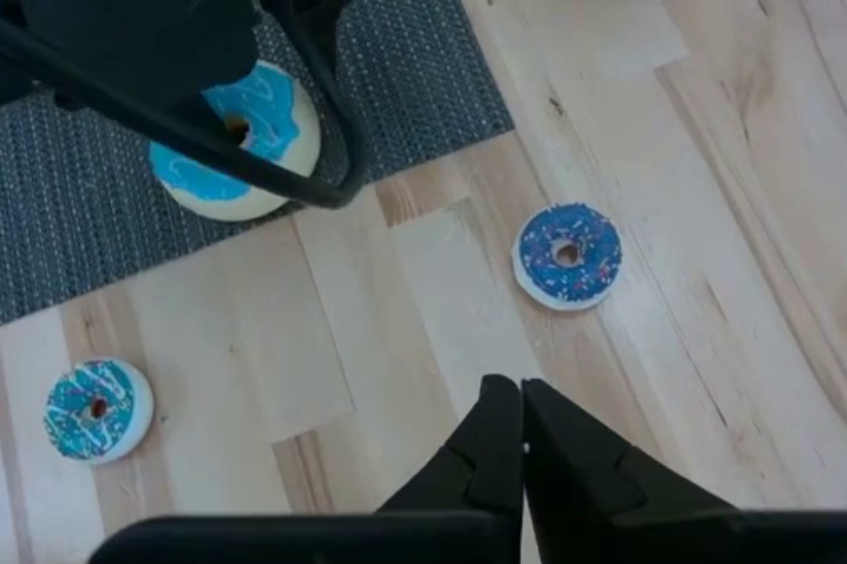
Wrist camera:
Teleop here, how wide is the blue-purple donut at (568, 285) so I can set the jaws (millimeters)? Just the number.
46
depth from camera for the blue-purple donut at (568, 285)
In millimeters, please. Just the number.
240
